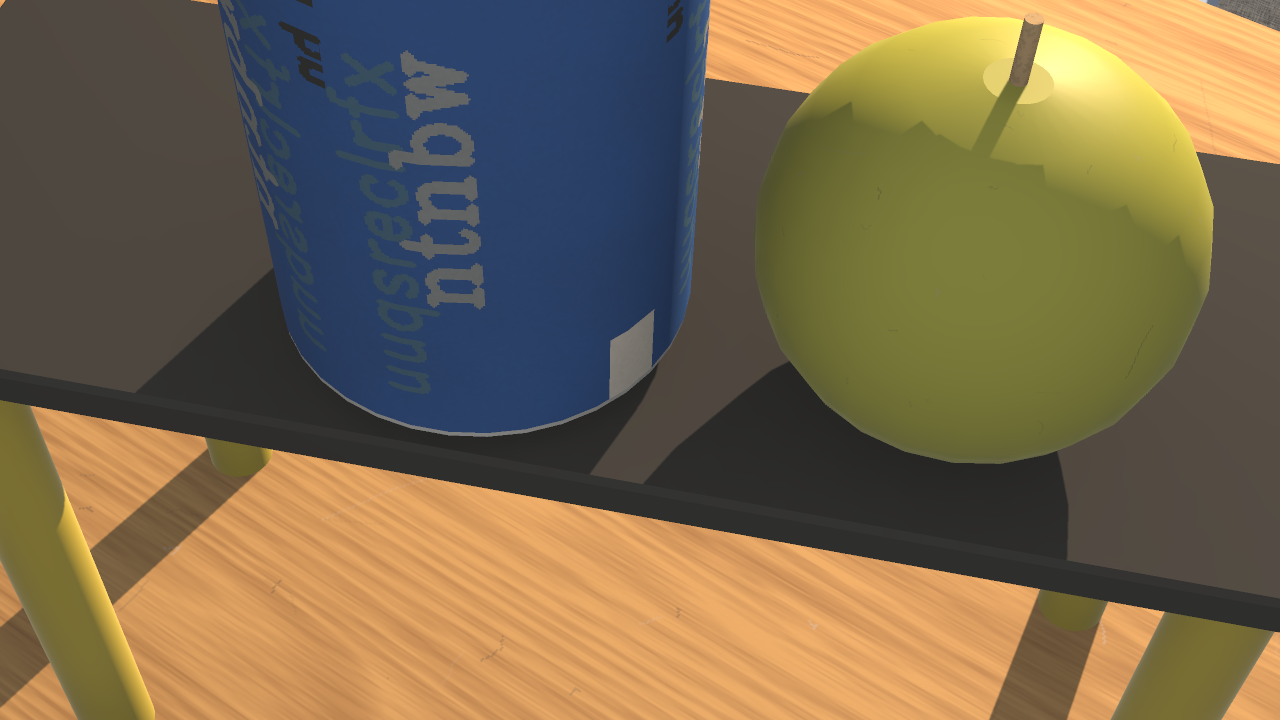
Which one is deeper in the image, the surface at <684, 262> or the surface at <627, 81>?
The surface at <684, 262>

Which is more close to camera, the surface at <1256, 154> or the surface at <156, 283>?
The surface at <156, 283>

Give me the range from the camera to the surface at <768, 331>.
Approximately 0.267m

How far does the surface at <1265, 622> lie from the point of view of this shot?
Approximately 0.239m

Depth to the surface at <742, 335>, please.
Approximately 0.266m

